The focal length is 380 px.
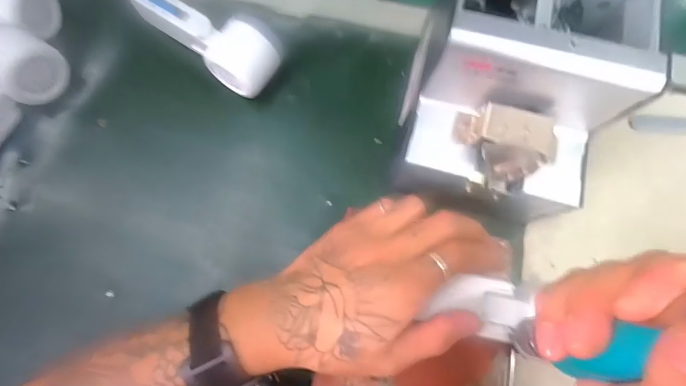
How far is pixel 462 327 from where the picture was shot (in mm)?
252

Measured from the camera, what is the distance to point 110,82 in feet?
1.113

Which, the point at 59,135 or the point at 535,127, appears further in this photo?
the point at 59,135

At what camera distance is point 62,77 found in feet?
1.066

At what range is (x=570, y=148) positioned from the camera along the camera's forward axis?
0.926 ft

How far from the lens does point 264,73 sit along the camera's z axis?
33.9cm

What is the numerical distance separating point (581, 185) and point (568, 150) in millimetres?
27

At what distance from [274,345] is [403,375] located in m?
0.099

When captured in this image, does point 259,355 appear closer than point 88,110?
Yes

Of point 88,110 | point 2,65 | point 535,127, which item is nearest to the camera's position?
point 535,127

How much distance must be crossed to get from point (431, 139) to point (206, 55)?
0.213 metres

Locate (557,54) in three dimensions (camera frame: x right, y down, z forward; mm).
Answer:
(123, -81, 224)

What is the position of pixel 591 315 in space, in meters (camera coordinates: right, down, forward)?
(0.106, 0.052, 0.174)

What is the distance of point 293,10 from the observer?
0.386m

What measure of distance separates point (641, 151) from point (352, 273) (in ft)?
1.037

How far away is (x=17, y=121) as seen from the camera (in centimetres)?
32.1

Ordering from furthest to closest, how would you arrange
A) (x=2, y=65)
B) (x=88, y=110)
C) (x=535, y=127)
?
(x=88, y=110)
(x=2, y=65)
(x=535, y=127)

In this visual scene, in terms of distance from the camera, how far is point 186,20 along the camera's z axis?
326 mm

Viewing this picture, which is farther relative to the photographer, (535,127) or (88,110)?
(88,110)

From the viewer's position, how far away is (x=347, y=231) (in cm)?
26.7

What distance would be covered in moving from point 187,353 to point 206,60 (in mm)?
242

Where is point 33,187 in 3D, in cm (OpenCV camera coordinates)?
(-28.9, -0.5, 32.8)

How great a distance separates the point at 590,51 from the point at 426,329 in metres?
0.192
